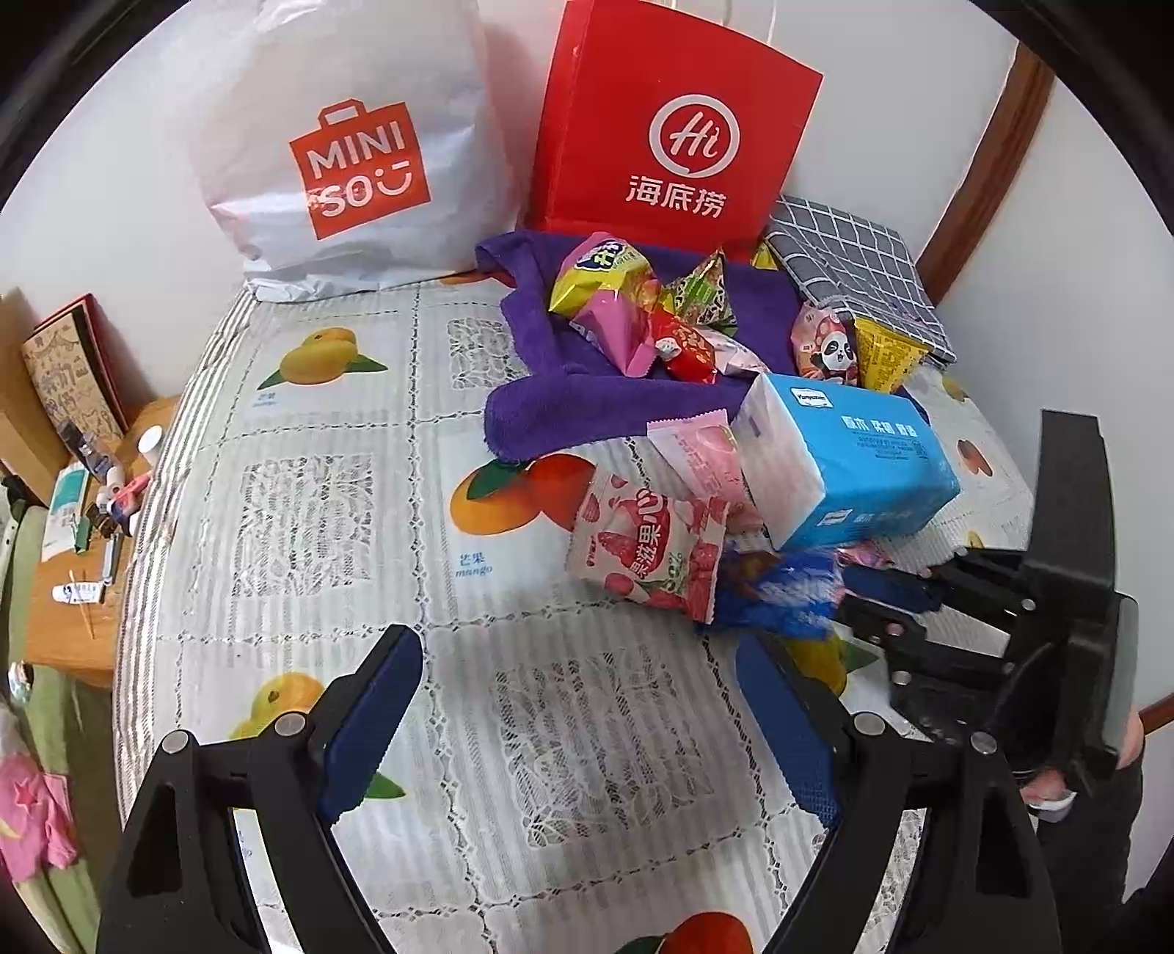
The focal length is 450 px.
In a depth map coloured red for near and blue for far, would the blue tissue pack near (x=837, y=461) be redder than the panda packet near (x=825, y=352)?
Yes.
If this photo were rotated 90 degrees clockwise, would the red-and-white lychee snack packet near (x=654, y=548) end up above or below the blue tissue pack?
Above.
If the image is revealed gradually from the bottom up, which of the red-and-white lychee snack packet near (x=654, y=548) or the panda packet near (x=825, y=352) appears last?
The panda packet.
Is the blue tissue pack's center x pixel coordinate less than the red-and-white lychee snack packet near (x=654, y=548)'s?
No.
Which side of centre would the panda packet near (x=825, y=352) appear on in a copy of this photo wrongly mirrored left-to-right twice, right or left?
Right.
